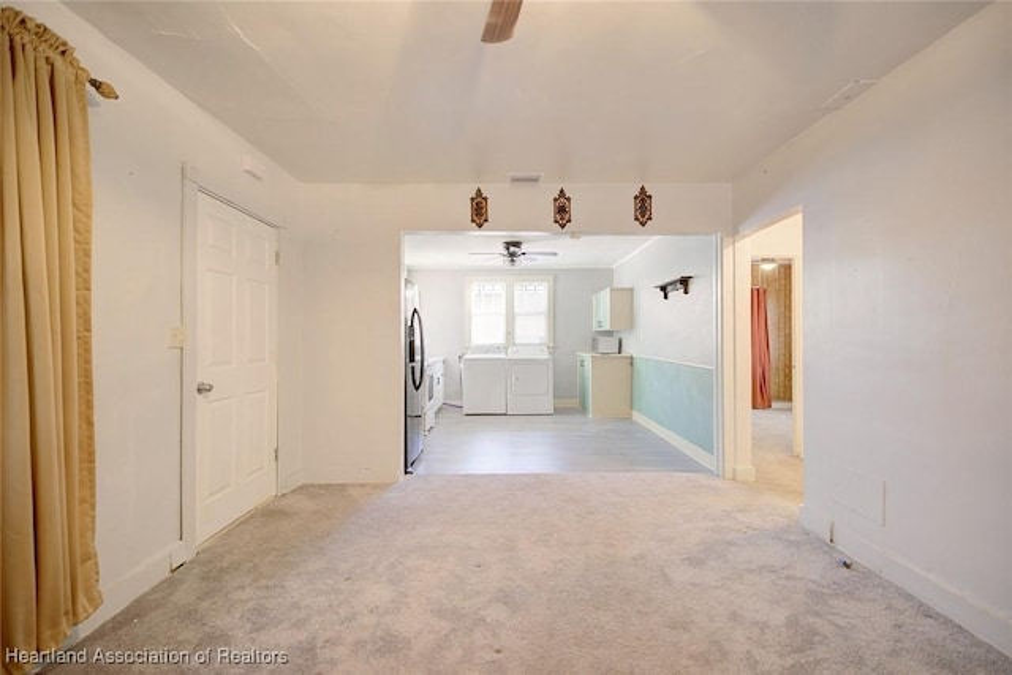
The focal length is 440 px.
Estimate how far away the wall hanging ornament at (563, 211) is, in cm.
344.5
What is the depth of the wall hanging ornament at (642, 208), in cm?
345.9
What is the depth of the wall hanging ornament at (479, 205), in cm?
342.2
